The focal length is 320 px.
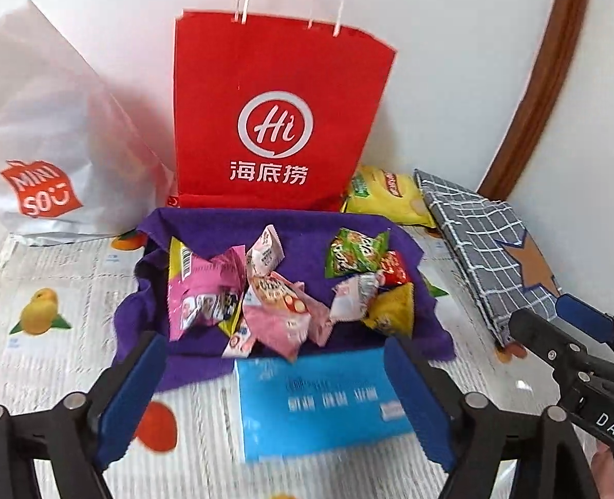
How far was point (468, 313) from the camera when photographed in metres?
0.41

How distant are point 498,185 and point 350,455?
67.0 cm

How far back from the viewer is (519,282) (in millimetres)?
464

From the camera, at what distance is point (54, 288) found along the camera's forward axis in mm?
288

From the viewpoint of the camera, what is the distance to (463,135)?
567mm

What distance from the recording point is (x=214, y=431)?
0.24m

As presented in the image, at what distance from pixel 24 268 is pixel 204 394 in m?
0.29

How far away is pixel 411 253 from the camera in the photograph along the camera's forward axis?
438 millimetres

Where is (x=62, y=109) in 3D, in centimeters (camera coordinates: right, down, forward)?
(-22.4, -13.4, 20.7)

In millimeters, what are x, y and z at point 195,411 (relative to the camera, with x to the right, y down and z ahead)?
(-100, 151, 252)

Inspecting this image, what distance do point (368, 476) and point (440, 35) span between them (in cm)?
61.2

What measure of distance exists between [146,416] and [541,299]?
23.72 inches

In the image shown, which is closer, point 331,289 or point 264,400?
point 264,400

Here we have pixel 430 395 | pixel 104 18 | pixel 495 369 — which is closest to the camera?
pixel 430 395

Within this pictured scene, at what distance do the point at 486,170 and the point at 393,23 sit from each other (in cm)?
44.1

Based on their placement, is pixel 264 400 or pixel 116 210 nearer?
pixel 264 400

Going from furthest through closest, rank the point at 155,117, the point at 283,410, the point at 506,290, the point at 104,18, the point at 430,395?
1. the point at 506,290
2. the point at 155,117
3. the point at 104,18
4. the point at 283,410
5. the point at 430,395

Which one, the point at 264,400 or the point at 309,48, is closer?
the point at 264,400

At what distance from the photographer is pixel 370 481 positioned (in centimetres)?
24.0

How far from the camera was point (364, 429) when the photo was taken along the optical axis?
22.6 cm

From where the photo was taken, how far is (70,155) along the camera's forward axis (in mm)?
240

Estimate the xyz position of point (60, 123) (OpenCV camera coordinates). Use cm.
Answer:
(-22.8, -12.2, 21.2)

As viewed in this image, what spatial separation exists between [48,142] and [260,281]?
0.816 feet
